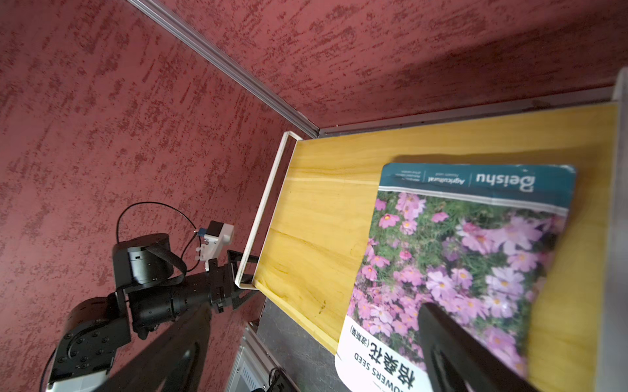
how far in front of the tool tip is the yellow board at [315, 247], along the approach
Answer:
approx. 12.5 cm
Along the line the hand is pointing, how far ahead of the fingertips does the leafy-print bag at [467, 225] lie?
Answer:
approx. 5.5 cm
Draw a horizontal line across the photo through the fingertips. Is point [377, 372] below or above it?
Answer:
below
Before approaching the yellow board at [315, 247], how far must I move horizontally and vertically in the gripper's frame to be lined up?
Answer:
right: 0.3 cm / down: 6.8 cm
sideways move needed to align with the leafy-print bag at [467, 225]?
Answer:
right: 9.9 cm
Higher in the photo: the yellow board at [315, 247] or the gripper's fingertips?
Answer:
the yellow board at [315, 247]
